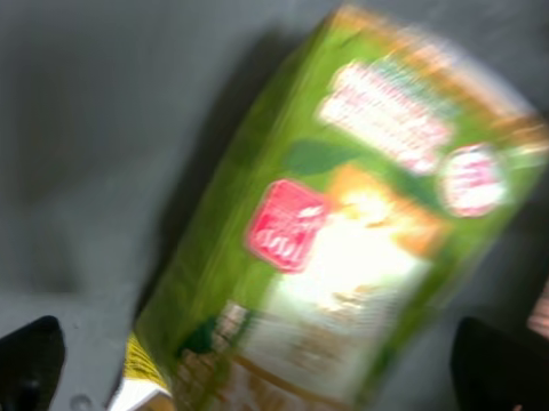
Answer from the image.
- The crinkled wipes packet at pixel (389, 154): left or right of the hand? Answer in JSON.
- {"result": "right"}
